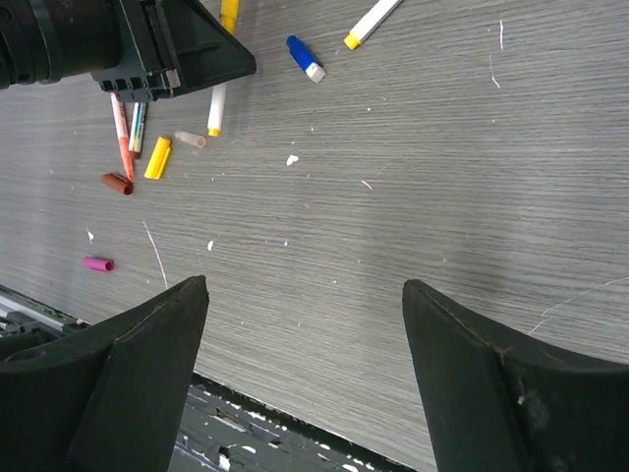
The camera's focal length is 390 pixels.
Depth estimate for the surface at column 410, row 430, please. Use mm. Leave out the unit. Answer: 242
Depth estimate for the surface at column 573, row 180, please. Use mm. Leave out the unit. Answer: 199
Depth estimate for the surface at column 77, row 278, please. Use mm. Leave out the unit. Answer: 448
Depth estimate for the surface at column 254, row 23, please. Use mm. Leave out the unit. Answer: 311
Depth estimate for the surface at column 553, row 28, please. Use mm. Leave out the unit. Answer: 203
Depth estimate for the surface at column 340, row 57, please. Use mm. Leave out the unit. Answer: 270
